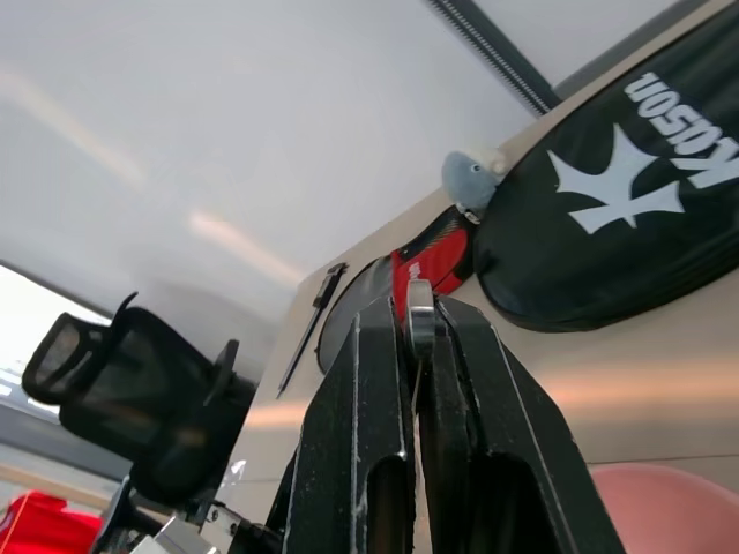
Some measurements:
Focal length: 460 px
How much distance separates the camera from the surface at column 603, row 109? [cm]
38.6 centimetres
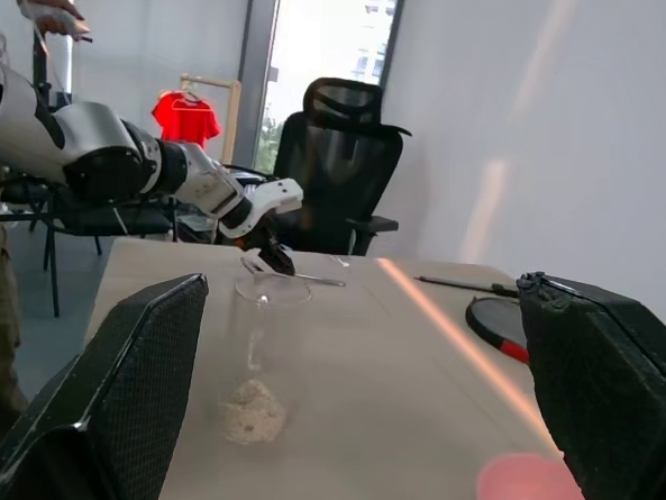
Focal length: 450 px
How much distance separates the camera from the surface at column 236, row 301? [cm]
57.5 centimetres
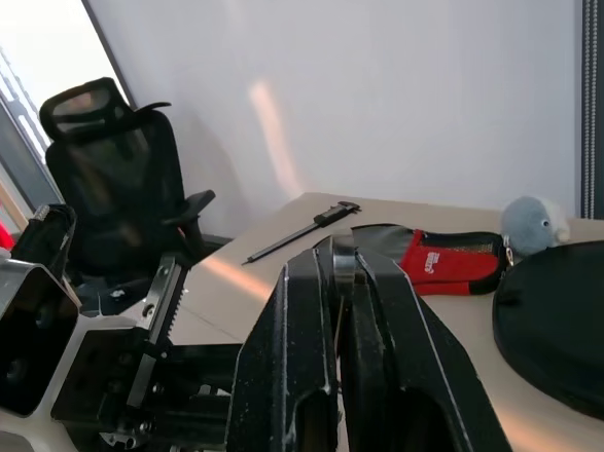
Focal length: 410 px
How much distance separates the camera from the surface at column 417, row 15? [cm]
76.3 centimetres
